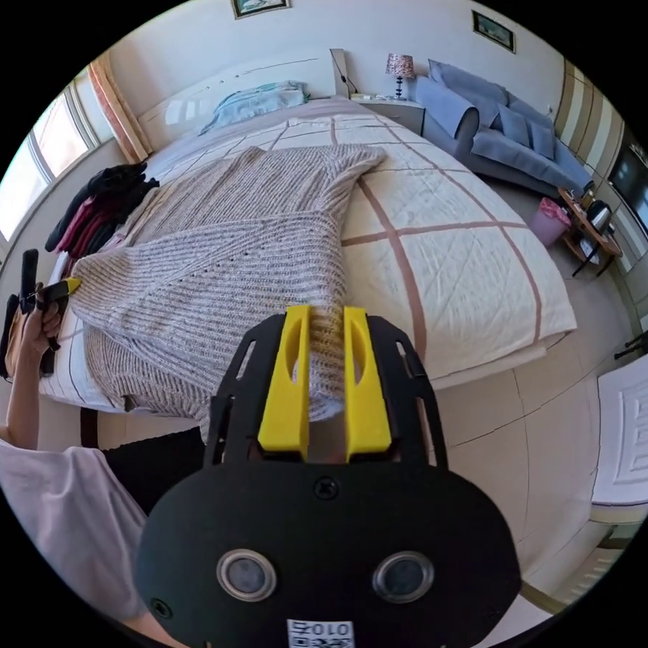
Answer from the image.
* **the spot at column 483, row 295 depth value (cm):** 18
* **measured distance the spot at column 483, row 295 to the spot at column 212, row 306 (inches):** 11
